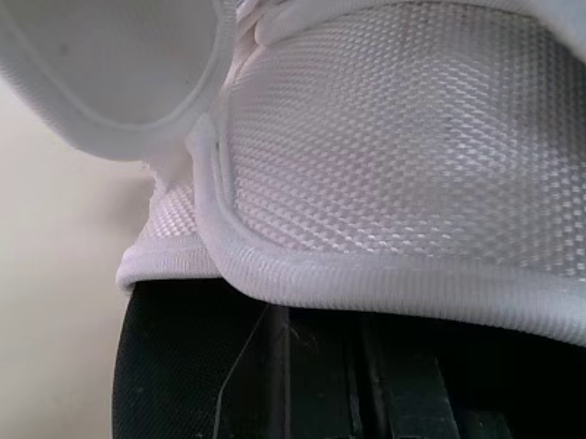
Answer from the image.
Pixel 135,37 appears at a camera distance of 9 centimeters.
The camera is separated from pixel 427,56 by 8 centimeters.
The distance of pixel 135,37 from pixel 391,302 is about 6 centimeters.
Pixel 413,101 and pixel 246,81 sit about 3 centimeters from each other.
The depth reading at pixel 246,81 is 10 centimeters.
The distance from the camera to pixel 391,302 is 6 centimeters.
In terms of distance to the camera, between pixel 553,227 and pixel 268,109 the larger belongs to pixel 268,109.
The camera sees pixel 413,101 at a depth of 8 centimeters.
